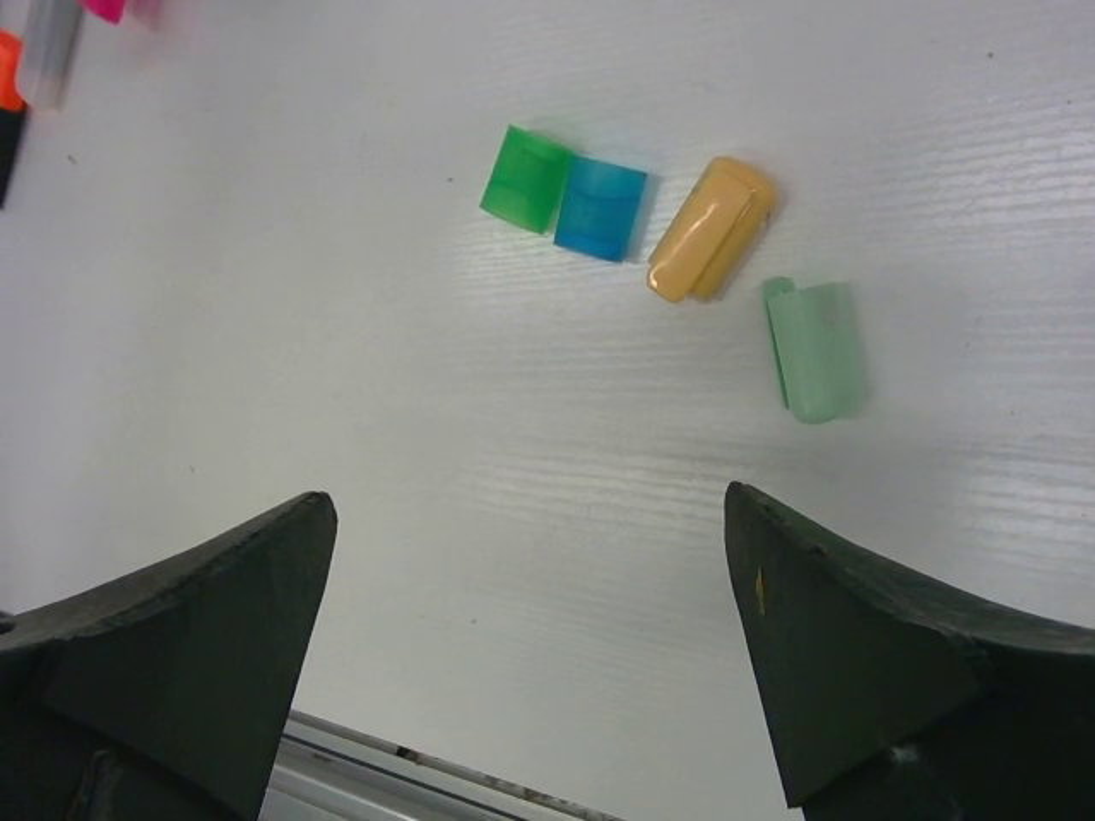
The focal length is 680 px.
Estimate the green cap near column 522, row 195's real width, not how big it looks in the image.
approx. 2.5 centimetres

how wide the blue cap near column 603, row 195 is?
approx. 2.5 centimetres

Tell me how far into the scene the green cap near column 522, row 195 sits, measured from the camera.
approx. 23.5 centimetres

